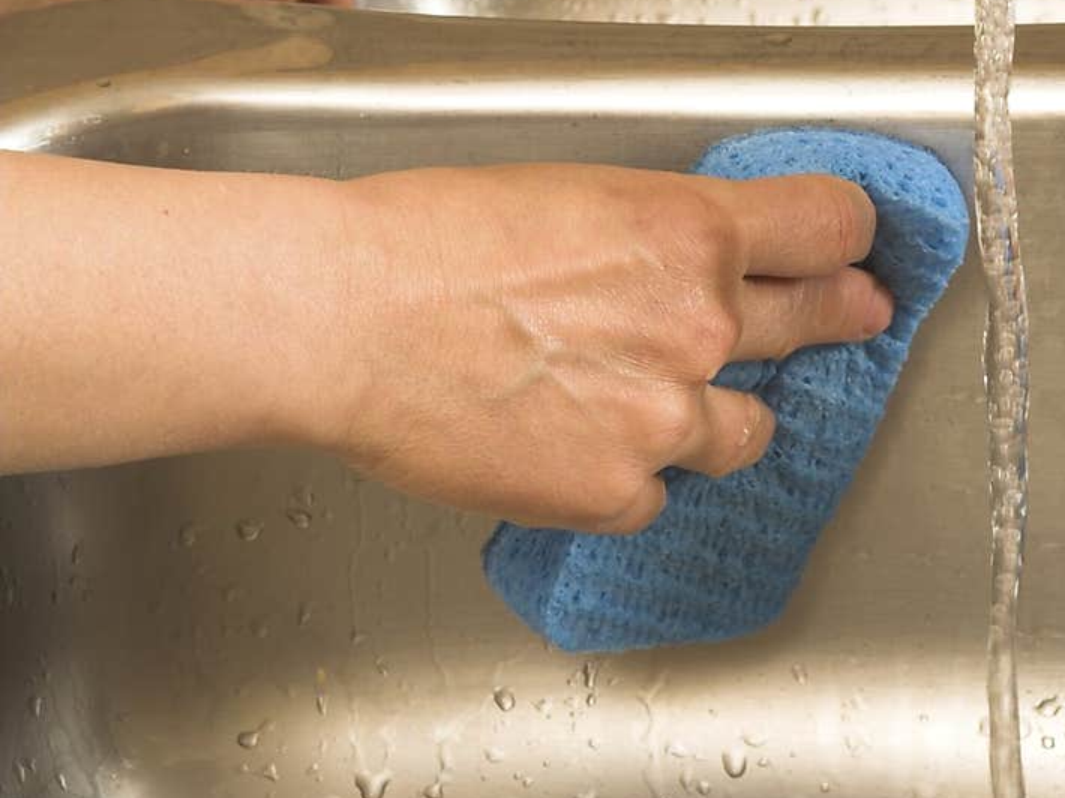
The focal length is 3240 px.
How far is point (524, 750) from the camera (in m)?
0.694
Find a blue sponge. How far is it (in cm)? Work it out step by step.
Location: (804, 459)
Opposite edges: (608, 648), (938, 164)
Size in pixels = sqrt((938 - 608)**2 + (648 - 164)**2) = 586 px
True size ~ 11.5 cm
Distance = focal length * true size / size in pixels = 3240 * 11.5 / 586 = 63.6 cm
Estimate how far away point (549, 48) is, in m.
0.642
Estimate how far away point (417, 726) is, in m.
0.696
